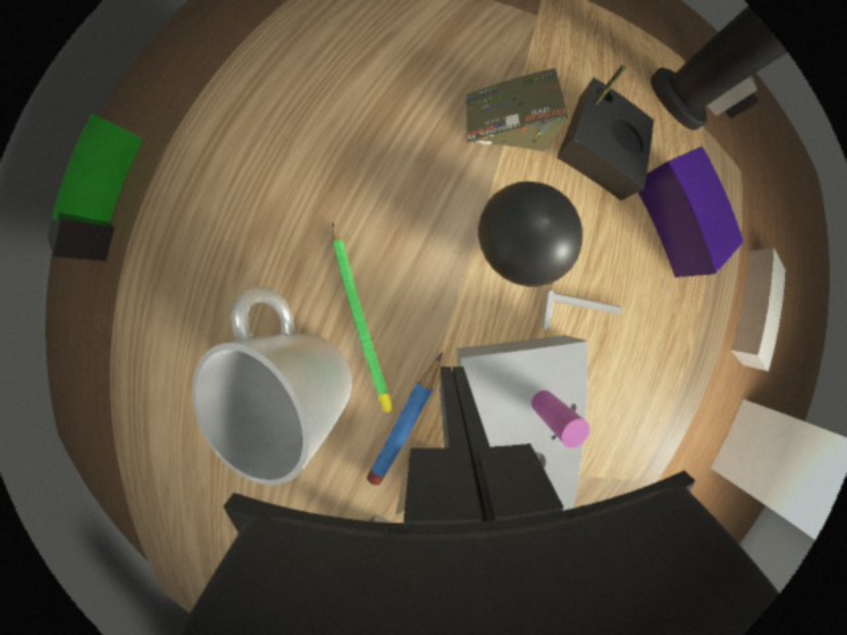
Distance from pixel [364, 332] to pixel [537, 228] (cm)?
13.2

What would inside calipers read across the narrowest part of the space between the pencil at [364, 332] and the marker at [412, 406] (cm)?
0.6

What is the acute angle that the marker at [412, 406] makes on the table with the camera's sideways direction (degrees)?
64

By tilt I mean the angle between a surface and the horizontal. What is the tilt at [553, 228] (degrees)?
8

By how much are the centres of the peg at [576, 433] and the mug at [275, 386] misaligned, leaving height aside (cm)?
16.8

